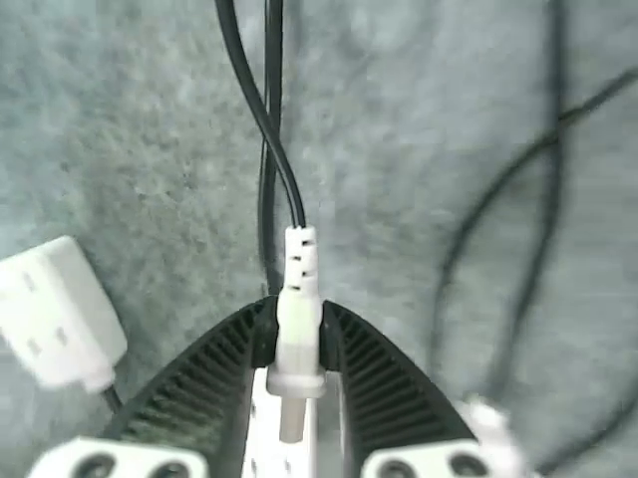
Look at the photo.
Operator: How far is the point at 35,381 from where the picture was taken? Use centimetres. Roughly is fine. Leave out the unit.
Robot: 18
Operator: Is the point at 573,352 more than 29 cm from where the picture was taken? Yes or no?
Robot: no
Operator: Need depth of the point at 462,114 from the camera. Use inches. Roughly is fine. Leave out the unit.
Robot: 6
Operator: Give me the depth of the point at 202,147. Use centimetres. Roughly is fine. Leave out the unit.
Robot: 15
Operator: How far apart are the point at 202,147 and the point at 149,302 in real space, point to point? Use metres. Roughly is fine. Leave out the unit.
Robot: 0.06
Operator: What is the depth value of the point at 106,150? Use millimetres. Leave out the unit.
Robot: 154
